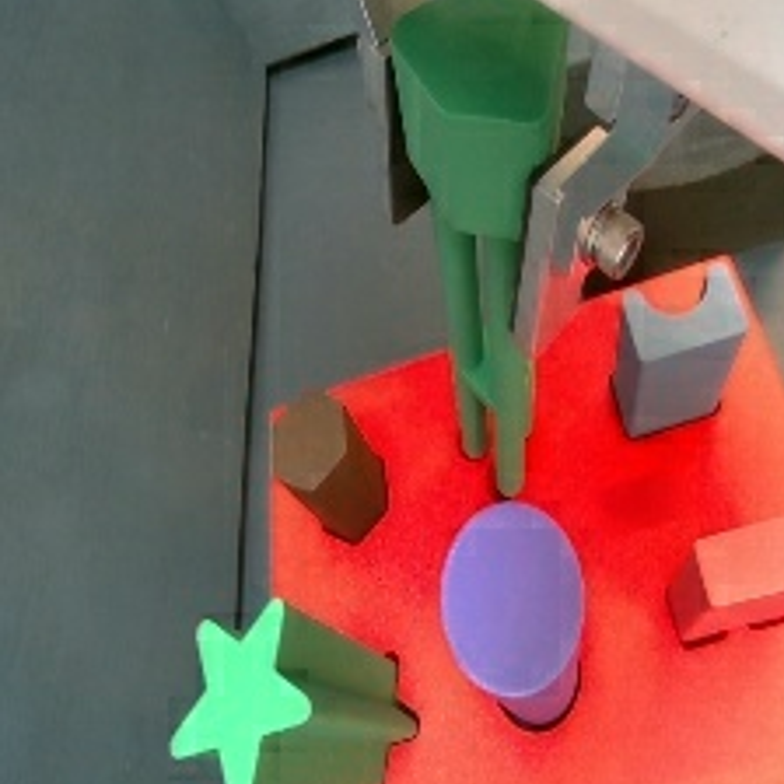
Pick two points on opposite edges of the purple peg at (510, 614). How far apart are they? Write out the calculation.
Actual span ≈ 3.1 cm
Opposite edges: (442, 614), (582, 614)
Apparent span = 582 − 442 = 140 px
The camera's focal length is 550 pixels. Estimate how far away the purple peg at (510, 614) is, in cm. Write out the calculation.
Depth = focal length × actual span ÷ apparent span = 550 × 3.1 ÷ 140 = 12.2 cm
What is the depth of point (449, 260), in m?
0.158
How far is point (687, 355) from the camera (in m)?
0.191
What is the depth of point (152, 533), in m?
0.275
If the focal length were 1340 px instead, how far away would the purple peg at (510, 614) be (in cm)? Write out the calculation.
Depth = focal length × actual span ÷ apparent span = 1340 × 3.1 ÷ 140 = 29.7 cm
